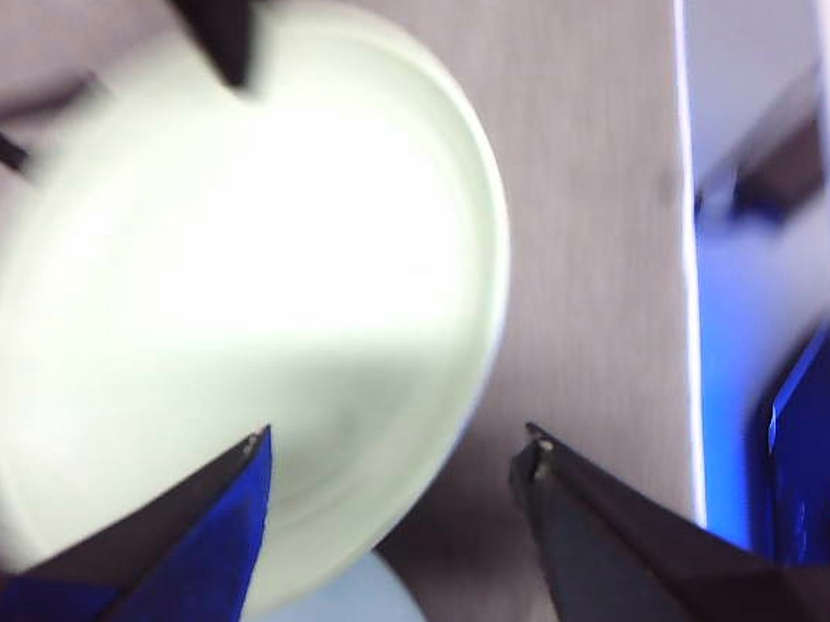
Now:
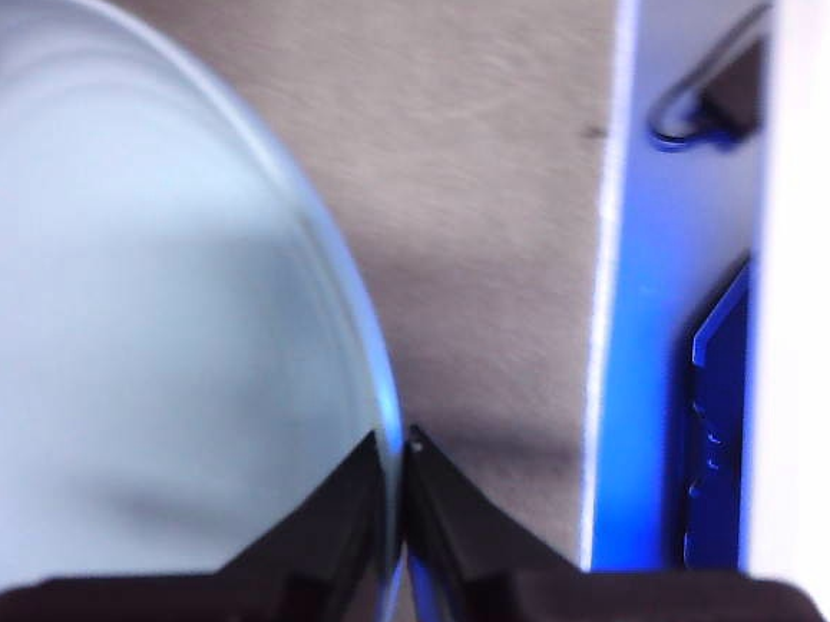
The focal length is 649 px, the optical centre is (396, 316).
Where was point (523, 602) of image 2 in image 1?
on the gripper
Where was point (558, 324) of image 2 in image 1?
[646, 370]
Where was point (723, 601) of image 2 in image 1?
on the gripper
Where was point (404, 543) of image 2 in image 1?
on the gripper
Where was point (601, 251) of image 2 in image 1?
[683, 299]
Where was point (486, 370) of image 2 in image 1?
[576, 418]
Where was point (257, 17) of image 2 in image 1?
hidden
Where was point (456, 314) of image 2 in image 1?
[542, 365]
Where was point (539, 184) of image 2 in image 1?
[616, 240]
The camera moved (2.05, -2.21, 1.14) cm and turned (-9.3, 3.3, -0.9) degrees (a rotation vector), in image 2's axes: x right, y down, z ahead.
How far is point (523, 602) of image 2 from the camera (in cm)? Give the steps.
Same point in image 1: it moves with the camera, so can't triangulate
Estimated depth ≈ 5.4 cm
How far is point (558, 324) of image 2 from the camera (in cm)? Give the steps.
Same point in image 1: (646, 370)
Lens distortion: small
Without the rotation = (646, 370) rotated by (9.3, -3.3, 0.9) degrees = (604, 268)
Disparity in y = 268 − 324 = -56 px
Pixels from centre = 268 − 316 = -48 px
Depth = (focal length × move down − pixels from centre × move ahead) ÷ disparity = (649 × (-2.21) − (-48) × 1.14) ÷ (-56) = (-1434.29 − (-54.72)) ÷ (-56) = -1379.57 ÷ (-56) = 24.6 cm
